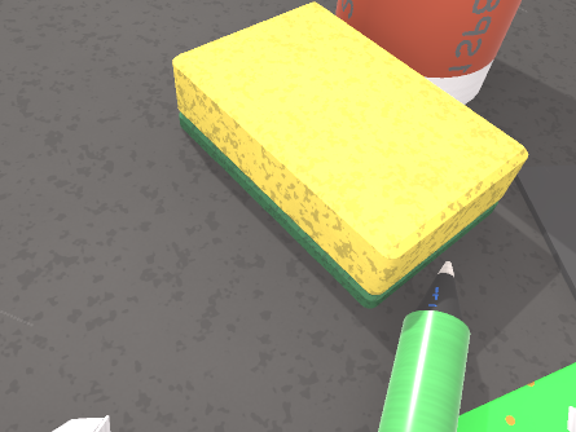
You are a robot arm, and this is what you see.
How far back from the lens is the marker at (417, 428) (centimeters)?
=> 9.8 cm.
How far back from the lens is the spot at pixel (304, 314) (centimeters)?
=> 12.9 cm.
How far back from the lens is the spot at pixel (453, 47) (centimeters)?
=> 16.2 cm.
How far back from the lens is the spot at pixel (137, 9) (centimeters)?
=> 20.7 cm.
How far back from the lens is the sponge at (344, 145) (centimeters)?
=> 13.0 cm.
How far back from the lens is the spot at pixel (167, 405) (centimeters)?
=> 11.2 cm.
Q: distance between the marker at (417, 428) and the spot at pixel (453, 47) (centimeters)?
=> 11.7 cm.
